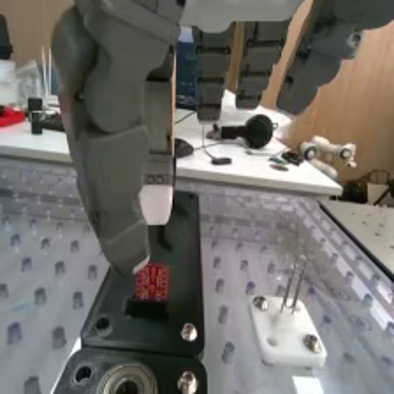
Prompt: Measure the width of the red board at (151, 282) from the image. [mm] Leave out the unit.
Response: 18

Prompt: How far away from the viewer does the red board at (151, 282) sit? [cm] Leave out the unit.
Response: 14.4

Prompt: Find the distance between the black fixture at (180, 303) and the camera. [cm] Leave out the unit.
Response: 15.3

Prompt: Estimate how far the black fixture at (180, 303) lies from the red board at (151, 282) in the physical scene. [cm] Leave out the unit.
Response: 2.2

